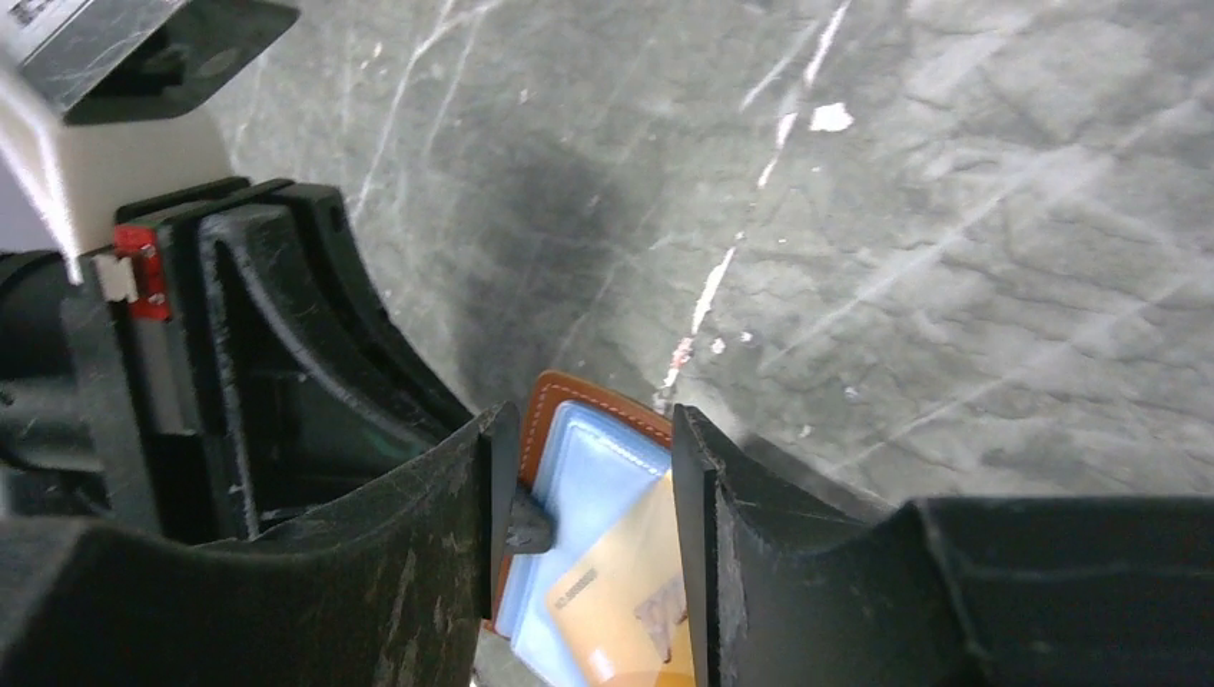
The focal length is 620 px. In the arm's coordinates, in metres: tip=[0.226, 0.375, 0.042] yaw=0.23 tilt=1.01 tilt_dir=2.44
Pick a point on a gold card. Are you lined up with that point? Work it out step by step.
Gold card: pixel (617, 600)
Going straight down, the gripper lands at: (678, 397)
Error right in the picture: about -0.008 m
Error up in the picture: about -0.057 m
Picture right, in the arm's axes = (cos(yaw), sin(yaw)) = (cos(0.23), sin(0.23)) = (0.974, 0.228)
Picture up, in the arm's axes = (-sin(yaw), cos(yaw)) = (-0.228, 0.974)
Move = error right * picture right + error up * picture up = -0.008 * (0.974, 0.228) + (-0.057) * (-0.228, 0.974) = (0.005, -0.057) m
New position = tip + move = (0.226, 0.375) + (0.005, -0.057) = (0.231, 0.318) m
Length of the move = sqrt(0.005^2 + (-0.057)^2) = 0.057 m
Lined up (within 0.02 m)? 0.057 >= 0.02, so no
